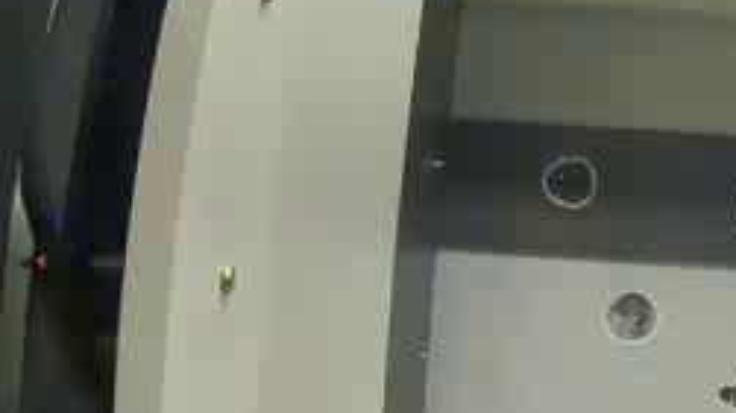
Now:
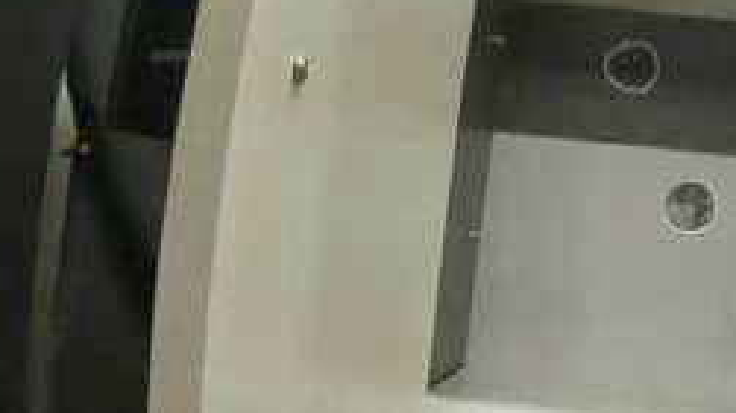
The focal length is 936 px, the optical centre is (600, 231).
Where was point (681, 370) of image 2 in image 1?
out of view
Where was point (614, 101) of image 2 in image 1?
[553, 216]
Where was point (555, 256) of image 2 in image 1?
[502, 372]
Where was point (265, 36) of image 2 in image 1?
[190, 259]
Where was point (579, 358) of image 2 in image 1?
out of view
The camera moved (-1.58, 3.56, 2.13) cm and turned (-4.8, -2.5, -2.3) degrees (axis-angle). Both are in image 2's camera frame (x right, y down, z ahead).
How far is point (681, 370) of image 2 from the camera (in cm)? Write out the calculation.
Match in image 1: out of view, so can't triangulate
Depth ≈ 75.4 cm
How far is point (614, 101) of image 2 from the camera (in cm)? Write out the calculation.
Match in image 1: (553, 216)
Lens distortion: too large to triangulate
Depth ≈ 74.5 cm
